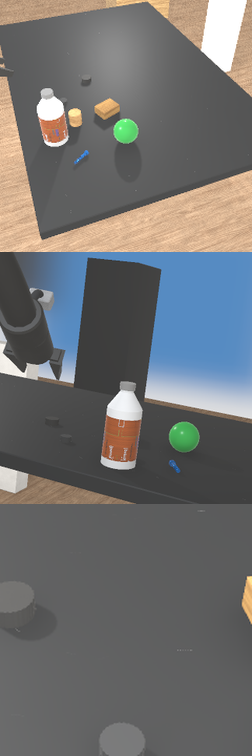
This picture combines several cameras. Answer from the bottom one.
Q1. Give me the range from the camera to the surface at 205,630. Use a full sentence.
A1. In this image, the depth of the surface at 205,630 is roughly 41.9 centimeters.

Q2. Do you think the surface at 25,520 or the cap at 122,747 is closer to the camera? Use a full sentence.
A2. Of the two, the surface at 25,520 and the cap at 122,747, the one nearest the camera is the cap at 122,747.

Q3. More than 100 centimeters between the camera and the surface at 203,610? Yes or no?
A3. no

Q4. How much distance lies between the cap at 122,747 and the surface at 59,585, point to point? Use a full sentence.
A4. The 3D distance between the cap at 122,747 and the surface at 59,585 comes to 15.6 centimeters.

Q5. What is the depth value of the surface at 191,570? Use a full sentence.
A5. Seen from the camera, the surface at 191,570 lies at a depth of 46.4 centimeters.

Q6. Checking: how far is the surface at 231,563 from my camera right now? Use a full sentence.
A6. The range from the camera to the surface at 231,563 is 47.1 centimeters.

